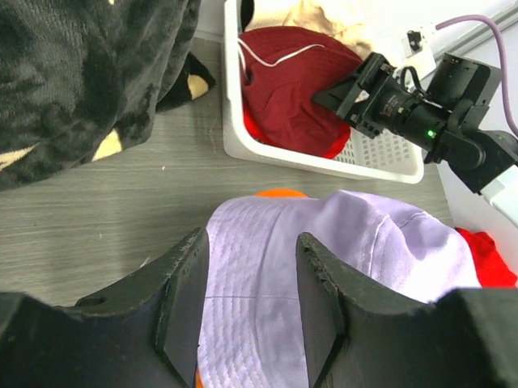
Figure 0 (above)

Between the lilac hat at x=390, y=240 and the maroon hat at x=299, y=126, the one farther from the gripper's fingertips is the maroon hat.
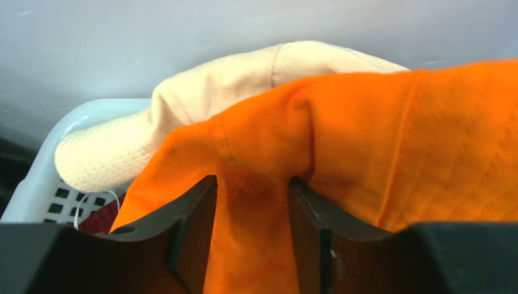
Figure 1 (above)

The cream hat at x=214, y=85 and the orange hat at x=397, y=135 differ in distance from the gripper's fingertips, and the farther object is the orange hat.
